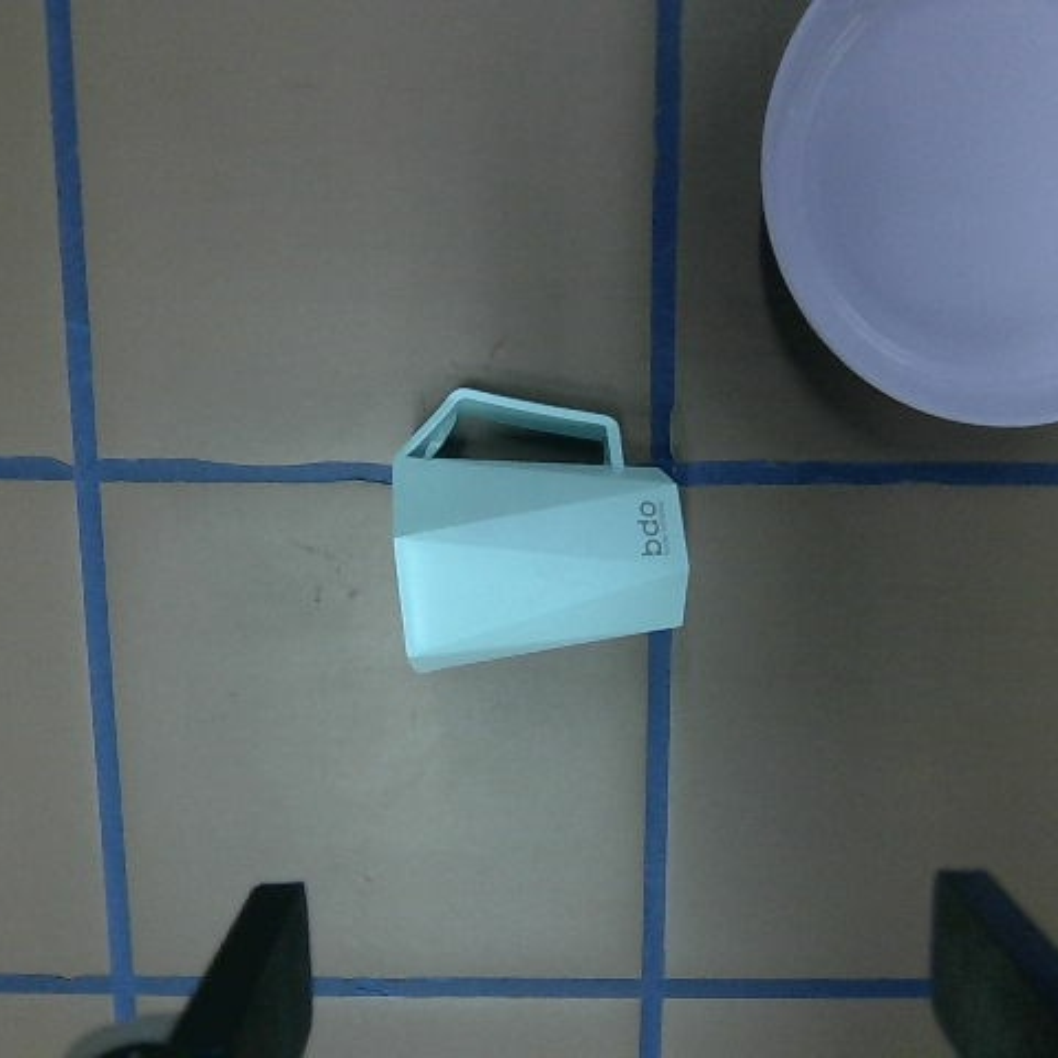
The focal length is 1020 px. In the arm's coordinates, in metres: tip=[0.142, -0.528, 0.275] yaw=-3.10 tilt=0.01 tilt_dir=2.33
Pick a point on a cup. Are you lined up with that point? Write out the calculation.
Cup: at (530, 583)
Going straight down, the gripper lands at: (569, 619)
Gap right in the image: about -0.013 m
Gap up in the image: about 0.015 m
Image right, in the arm's axes = (cos(yaw), sin(yaw)) = (cos(-3.10), sin(-3.10)) = (-0.999, -0.042)
Image up, in the arm's axes = (-sin(yaw), cos(yaw)) = (0.042, -0.999)
Move = gap right * image right + gap up * image up = -0.013 * (-0.999, -0.042) + 0.015 * (0.042, -0.999) = (0.014, -0.014) m
Goal = tip + move = (0.142, -0.528) + (0.014, -0.014) = (0.156, -0.542) m
Distance to move = sqrt(0.014^2 + (-0.014)^2) = 0.01980 m
Lined up (within 0.02 m)? 0.01980 < 0.02, so yes
